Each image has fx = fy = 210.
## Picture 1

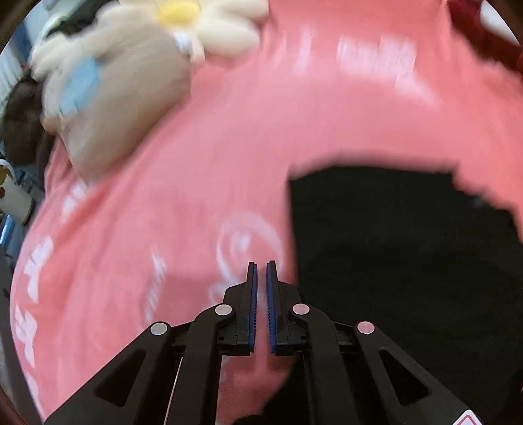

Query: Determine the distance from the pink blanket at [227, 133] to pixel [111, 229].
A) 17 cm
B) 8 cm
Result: A
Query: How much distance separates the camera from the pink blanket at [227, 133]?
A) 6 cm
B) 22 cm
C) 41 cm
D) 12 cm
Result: B
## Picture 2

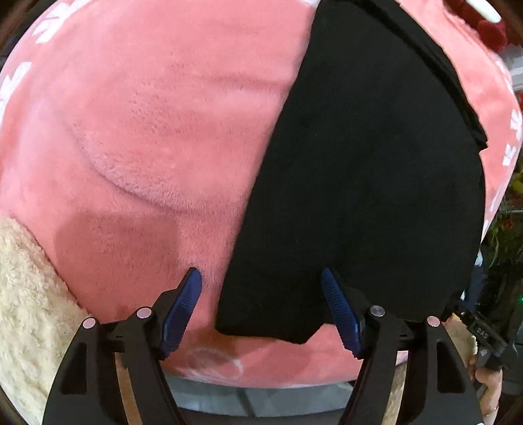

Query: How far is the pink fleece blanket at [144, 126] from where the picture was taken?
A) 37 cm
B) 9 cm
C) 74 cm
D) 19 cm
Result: B
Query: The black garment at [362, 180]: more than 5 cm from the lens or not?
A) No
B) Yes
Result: B
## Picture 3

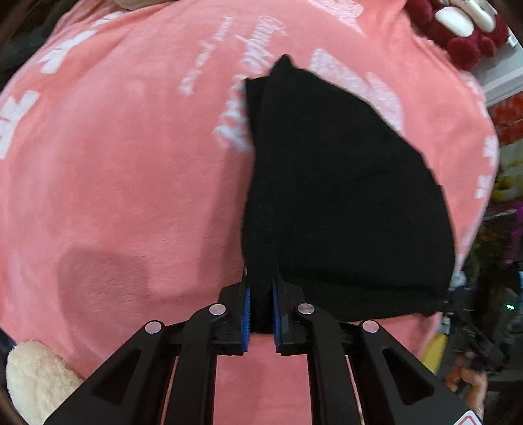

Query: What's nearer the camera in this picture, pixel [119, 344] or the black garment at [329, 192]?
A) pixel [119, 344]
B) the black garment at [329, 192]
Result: A
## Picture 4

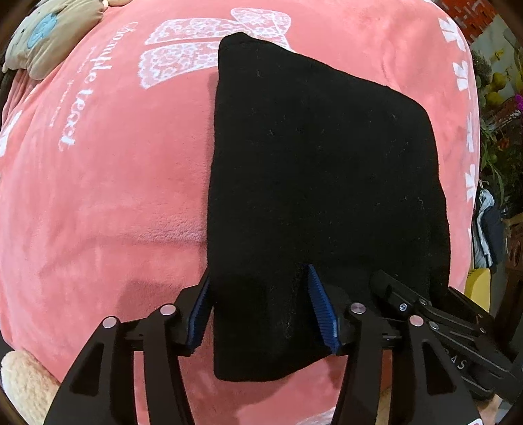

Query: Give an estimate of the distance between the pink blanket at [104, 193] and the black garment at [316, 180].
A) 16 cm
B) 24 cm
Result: A
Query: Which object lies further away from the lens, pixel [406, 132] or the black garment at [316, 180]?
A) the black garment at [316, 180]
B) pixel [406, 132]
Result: B
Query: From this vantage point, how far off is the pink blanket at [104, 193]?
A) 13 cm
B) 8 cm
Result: A
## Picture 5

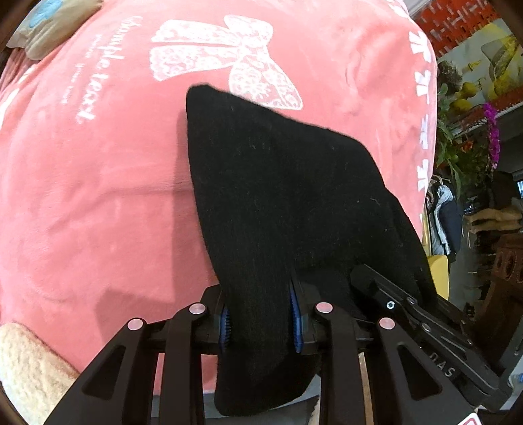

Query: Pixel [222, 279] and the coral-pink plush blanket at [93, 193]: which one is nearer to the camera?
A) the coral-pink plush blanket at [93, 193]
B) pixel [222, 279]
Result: B
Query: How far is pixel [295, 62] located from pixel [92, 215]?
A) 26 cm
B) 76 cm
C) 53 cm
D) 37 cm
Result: D
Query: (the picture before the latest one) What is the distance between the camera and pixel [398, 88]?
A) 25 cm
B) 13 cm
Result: A
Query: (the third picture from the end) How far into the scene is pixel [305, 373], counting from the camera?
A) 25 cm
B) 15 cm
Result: B
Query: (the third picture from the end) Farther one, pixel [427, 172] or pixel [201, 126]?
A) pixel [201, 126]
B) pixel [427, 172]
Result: B
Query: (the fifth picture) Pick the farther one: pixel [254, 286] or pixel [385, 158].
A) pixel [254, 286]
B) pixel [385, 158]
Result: B
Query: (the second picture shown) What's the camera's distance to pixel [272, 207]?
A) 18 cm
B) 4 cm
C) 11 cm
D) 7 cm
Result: C
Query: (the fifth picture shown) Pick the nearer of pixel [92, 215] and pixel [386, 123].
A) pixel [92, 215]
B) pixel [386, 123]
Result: A
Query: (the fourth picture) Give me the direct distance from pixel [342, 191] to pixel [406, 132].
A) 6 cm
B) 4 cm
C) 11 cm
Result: C
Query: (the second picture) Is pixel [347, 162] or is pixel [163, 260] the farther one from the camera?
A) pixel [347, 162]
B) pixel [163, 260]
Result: A
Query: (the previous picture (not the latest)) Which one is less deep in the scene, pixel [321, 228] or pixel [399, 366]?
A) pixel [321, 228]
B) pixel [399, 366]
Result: B
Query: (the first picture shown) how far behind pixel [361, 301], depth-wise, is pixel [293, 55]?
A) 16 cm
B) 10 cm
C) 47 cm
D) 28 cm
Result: D
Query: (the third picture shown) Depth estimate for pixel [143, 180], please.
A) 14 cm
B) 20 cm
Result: A
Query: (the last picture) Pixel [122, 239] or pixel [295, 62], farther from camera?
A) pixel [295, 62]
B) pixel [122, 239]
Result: A
